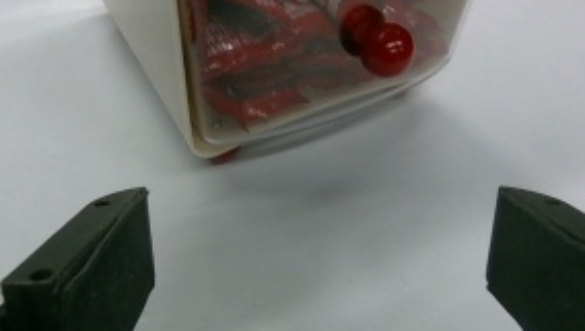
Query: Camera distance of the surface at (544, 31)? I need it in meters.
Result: 0.276 m from the camera.
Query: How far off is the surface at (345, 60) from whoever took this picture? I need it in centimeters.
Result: The camera is 16.4 cm from the surface at (345, 60).
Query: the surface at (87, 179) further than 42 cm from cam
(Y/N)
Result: N
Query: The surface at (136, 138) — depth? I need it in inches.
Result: Somewhere near 7.6 in.
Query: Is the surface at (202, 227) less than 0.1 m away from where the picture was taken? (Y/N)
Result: N
